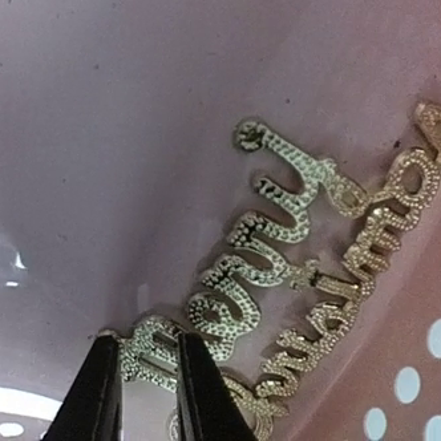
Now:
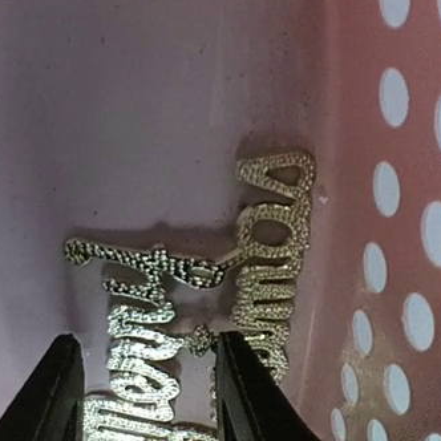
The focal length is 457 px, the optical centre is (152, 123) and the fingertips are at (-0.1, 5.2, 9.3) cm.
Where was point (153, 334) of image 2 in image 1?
[273, 253]
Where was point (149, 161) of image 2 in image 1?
[353, 69]
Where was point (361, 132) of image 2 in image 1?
out of view
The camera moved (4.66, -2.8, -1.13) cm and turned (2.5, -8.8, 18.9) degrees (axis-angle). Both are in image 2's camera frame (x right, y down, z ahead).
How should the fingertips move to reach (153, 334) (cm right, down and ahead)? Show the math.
Match in image 1: (273, 253)
Lens distortion: noticeable, but triangulation still works here
Without the rotation = (273, 253) rotated by (-2.5, 8.8, -18.9) degrees = (395, 221)
Shift in x = 395 − 153 = 242 px
Pixels from centre = 395 − 152 = 243 px
Depth = (focal length × move right − pixels from centre × move ahead) ÷ shift = (457 × 4.66 − 243 × (-1.13)) ÷ 242 = (2129.62 − (-274.59)) ÷ 242 = 2404.21 ÷ 242 = 9.9 cm
Right of the camera ≈ 0.0 cm
Down from the camera ≈ 4.9 cm
Offset = (right, down, depth) − fingertips = (0.0, 4.9, 9.9) − (-0.1, 5.2, 9.3) = (0.1, -0.3, 0.6) cm
If I closed now, would that point be between the fingertips? maybe
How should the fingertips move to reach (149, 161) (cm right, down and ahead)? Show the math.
Match in image 1: (353, 69)
Lens distortion: noticeable, but triangulation still works here
Without the rotation = (353, 69) rotated by (-2.5, 8.8, -18.9) degrees = (412, 7)
Shift in x = 412 − 149 = 263 px
Pixels from centre = 412 − 152 = 260 px
Depth = (focal length × move right − pixels from centre × move ahead) ÷ shift = (457 × 4.66 − 260 × (-1.13)) ÷ 263 = (2129.62 − (-293.8)) ÷ 263 = 2423.42 ÷ 263 = 9.2 cm
Right of the camera = (x − centre x) × depth ÷ focal length = (149 − 152) × 9.2 ÷ 457 = -0.1 cm
Down from the camera = (y − centre y) × depth ÷ focal length = (161 − 123) × 9.2 ÷ 457 = 0.8 cm
Offset = (right, down, depth) − fingertips = (-0.1, 0.8, 9.2) − (-0.1, 5.2, 9.3) = (0.0, -4.4, -0.1) cm
If I closed now, would that point be between the fingertips? no
